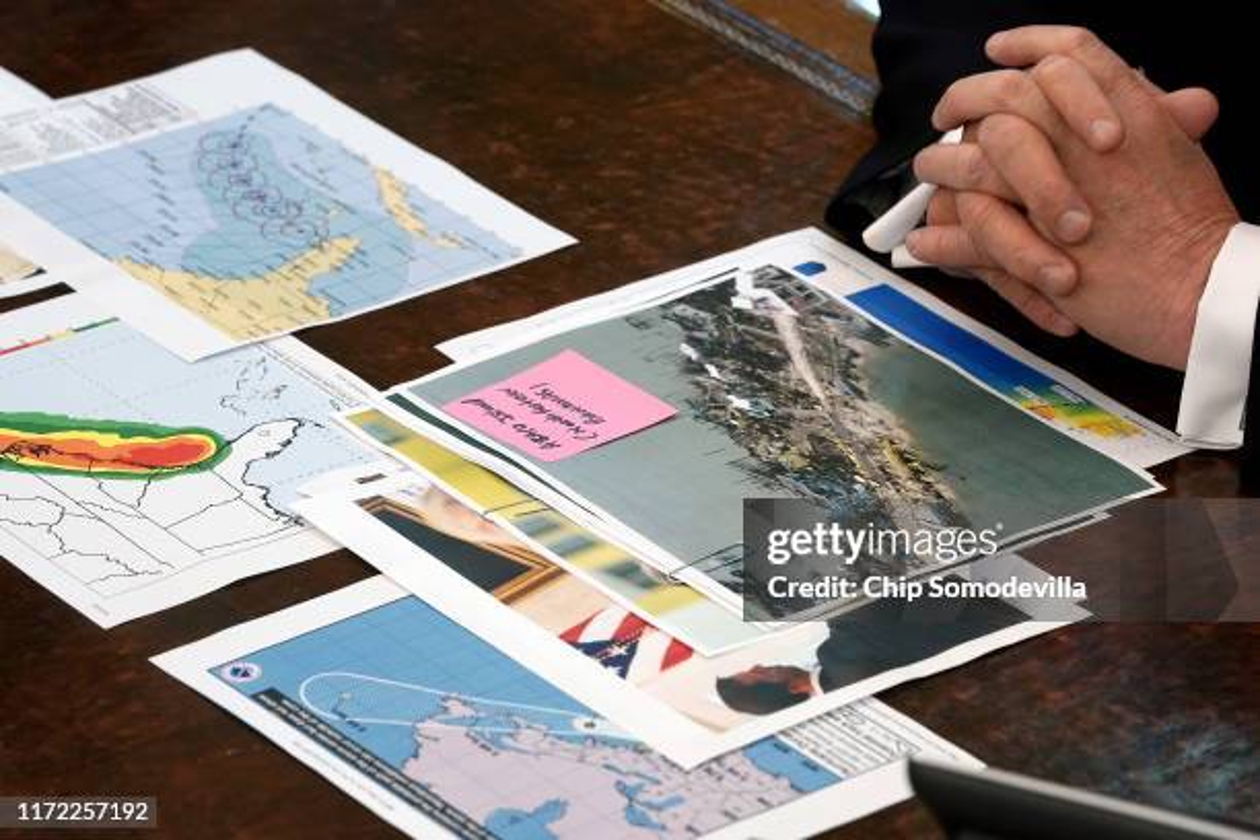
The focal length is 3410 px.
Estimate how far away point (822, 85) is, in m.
1.965
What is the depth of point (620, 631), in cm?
146.5
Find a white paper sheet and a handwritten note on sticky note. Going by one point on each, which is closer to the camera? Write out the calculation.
White paper sheet: pixel (674, 690), depth ≈ 143.2 cm
Handwritten note on sticky note: pixel (561, 408), depth ≈ 160.3 cm
Depths: 143.2 < 160.3
Closer to the camera: white paper sheet
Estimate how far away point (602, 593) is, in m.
1.487
